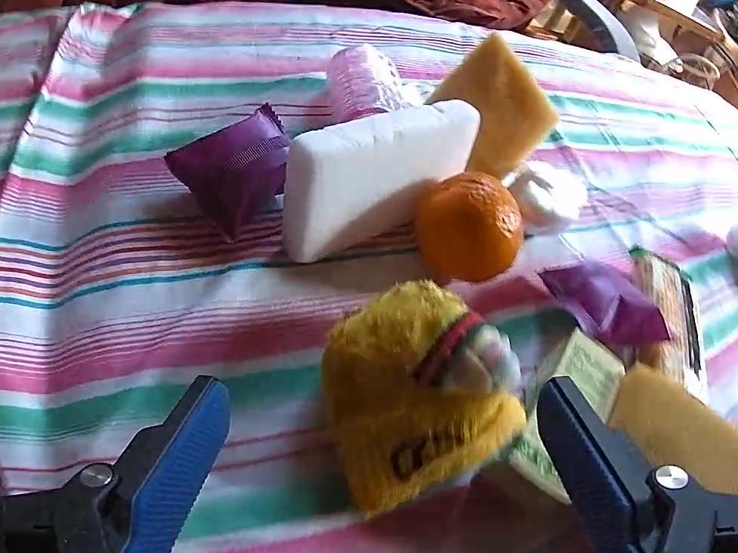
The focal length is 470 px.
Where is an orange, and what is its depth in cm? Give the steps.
Pixel: (469, 227)
Opposite edges: (450, 176), (487, 280)
Size in the image = sqrt((487 - 450)^2 + (280 - 176)^2) = 110 px
Real size ≈ 4.9 cm
Distance from the camera = focal length * real size / size in the image = 470 * 4.9 / 110 = 20.9 cm
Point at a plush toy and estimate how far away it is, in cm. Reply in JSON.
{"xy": [419, 392], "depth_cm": 14.1}
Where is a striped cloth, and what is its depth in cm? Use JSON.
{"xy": [106, 269], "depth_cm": 17.4}
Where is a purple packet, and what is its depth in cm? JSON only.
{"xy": [234, 170], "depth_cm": 18.8}
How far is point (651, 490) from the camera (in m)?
0.07
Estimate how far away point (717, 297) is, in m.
0.28
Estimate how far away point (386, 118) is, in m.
0.19
